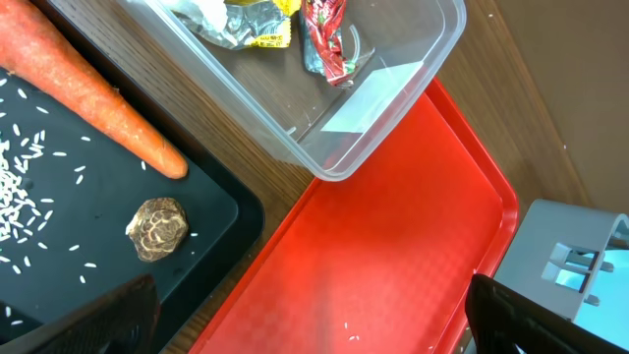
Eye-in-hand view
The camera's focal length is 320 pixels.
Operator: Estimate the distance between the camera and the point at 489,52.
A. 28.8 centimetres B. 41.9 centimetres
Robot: B. 41.9 centimetres
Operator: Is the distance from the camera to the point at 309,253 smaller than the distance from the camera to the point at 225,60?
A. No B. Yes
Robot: A. No
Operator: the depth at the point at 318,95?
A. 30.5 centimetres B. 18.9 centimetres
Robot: A. 30.5 centimetres
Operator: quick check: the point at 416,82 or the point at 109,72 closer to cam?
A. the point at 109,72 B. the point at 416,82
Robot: A. the point at 109,72
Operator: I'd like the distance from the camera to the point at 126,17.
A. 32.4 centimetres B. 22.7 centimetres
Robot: B. 22.7 centimetres
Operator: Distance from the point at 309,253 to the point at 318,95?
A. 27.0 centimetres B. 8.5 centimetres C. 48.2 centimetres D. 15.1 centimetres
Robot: D. 15.1 centimetres
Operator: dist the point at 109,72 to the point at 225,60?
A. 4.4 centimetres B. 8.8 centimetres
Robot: B. 8.8 centimetres
